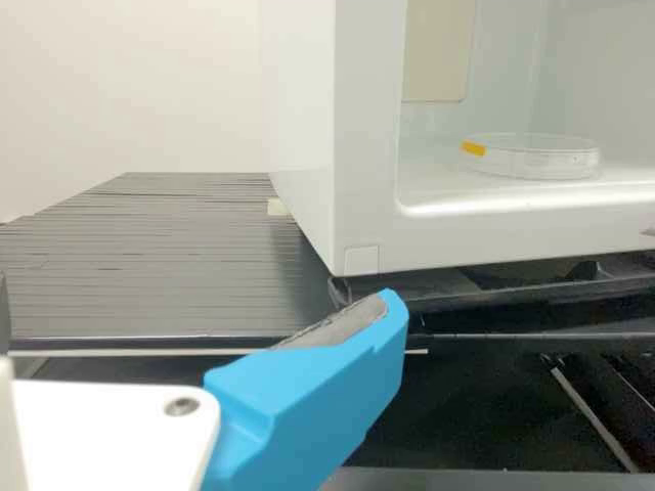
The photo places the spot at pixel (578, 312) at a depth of 28.4 cm.
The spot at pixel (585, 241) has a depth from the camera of 26.9 cm.
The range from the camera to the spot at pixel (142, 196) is 60.9 cm.
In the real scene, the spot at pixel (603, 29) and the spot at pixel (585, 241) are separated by 27.8 cm, point to point.
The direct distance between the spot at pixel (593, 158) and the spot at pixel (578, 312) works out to 10.5 cm.
